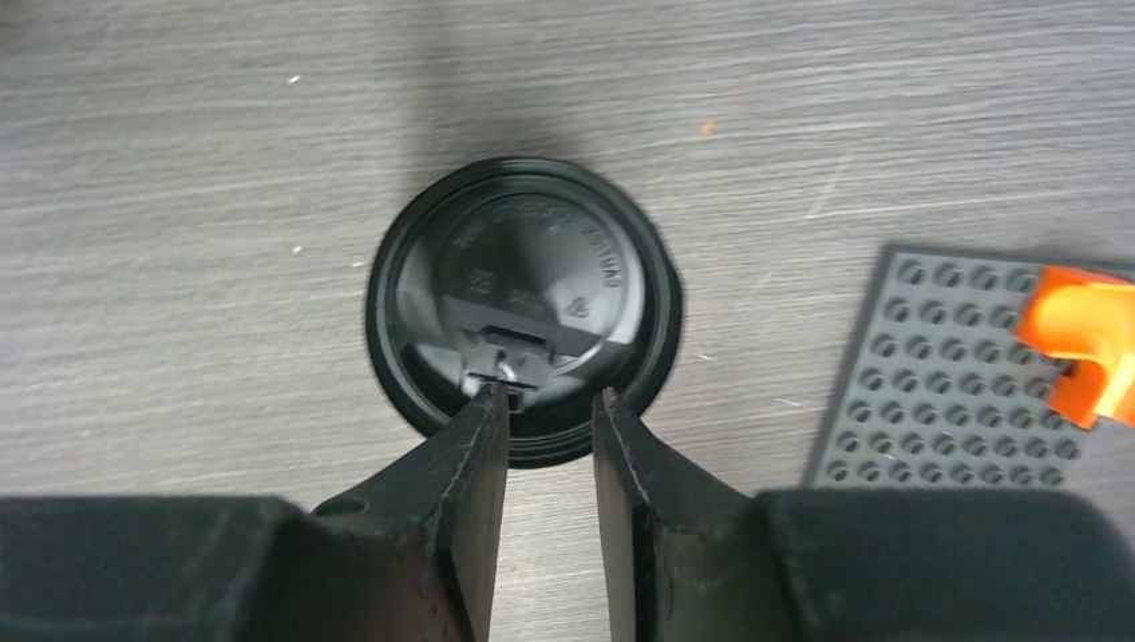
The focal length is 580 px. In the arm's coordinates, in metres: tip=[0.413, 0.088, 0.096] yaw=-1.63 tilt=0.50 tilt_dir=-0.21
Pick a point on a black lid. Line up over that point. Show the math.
Black lid: pixel (526, 293)
Spot straight below the gripper: (542, 354)
Offset right in the image ≈ -0.004 m
Offset up in the image ≈ 0.019 m
Image right, in the arm's axes = (cos(yaw), sin(yaw)) = (cos(-1.63), sin(-1.63)) = (-0.059, -0.998)
Image up, in the arm's axes = (-sin(yaw), cos(yaw)) = (0.998, -0.059)
Move = offset right · image right + offset up · image up = -0.004 · (-0.059, -0.998) + 0.019 · (0.998, -0.059) = (0.019, 0.003) m
New position = tip + move = (0.413, 0.088) + (0.019, 0.003) = (0.432, 0.091) m
Distance to move = √(0.019² + 0.003²) = 0.019 m
Lined up before moving (within 0.02 m)? 0.019 < 0.02, so yes
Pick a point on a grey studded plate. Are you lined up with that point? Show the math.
Grey studded plate: pixel (940, 421)
Spot straight below the gripper: (542, 354)
Offset right in the image ≈ 0.181 m
Offset up in the image ≈ -0.062 m
Image right, in the arm's axes = (cos(yaw), sin(yaw)) = (cos(-1.63), sin(-1.63)) = (-0.059, -0.998)
Image up, in the arm's axes = (-sin(yaw), cos(yaw)) = (0.998, -0.059)
Move = offset right · image right + offset up · image up = 0.181 · (-0.059, -0.998) + (-0.062) · (0.998, -0.059) = (-0.073, -0.177) m
New position = tip + move = (0.413, 0.088) + (-0.073, -0.177) = (0.340, -0.089) m
Distance to move = √((-0.073)² + (-0.177)²) = 0.191 m
Lined up (within 0.02 m)? 0.191 ≥ 0.02, so no
